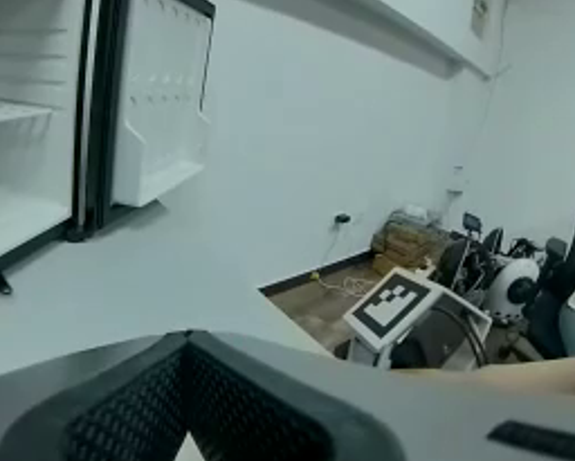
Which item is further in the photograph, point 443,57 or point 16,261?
point 443,57

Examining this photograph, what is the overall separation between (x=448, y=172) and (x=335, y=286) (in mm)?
1661

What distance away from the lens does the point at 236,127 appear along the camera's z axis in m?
1.189

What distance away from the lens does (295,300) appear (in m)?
1.879

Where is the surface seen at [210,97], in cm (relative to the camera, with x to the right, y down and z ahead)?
(-24.3, -44.0, 105.1)

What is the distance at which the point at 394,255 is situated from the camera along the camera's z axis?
2390 mm

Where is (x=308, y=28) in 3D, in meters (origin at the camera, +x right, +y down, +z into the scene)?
(0.123, -0.790, 1.232)

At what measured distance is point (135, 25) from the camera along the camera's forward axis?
431 mm

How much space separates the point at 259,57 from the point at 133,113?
2.491ft

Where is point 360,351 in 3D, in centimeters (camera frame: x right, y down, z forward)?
(5.4, 8.7, 25.4)

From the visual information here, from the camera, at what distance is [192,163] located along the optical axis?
797mm

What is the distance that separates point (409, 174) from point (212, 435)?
100.14 inches

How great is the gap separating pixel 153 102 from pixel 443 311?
22.48 inches

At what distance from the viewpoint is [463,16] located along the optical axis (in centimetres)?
192.3

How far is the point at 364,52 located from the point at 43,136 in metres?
1.538

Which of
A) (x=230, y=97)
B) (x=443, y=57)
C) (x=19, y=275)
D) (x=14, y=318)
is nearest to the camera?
(x=14, y=318)

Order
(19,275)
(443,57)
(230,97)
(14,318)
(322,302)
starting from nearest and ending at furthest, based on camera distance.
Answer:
(14,318)
(19,275)
(230,97)
(322,302)
(443,57)

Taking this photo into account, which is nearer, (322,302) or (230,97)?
(230,97)

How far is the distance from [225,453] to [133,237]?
560mm

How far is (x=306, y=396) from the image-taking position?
0.081 metres

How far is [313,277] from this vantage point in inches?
81.33

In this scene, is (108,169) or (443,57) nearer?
(108,169)

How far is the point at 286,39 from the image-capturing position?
3.859ft
